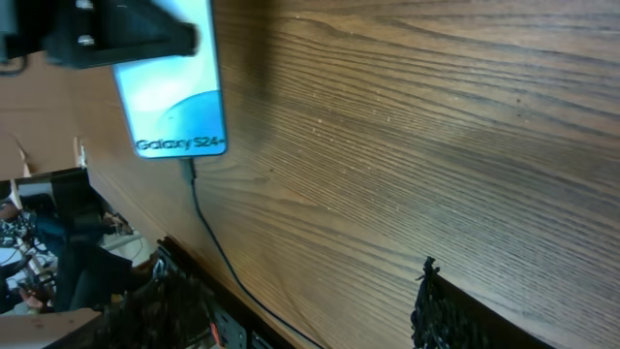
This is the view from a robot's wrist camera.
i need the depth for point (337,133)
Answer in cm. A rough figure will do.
about 27 centimeters
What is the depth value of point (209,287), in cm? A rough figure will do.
about 45 centimeters
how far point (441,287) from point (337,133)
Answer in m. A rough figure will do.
about 0.19 meters
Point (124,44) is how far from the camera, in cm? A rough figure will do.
about 20 centimeters
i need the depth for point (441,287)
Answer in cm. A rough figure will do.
about 8 centimeters
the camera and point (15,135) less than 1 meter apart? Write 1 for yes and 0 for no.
1
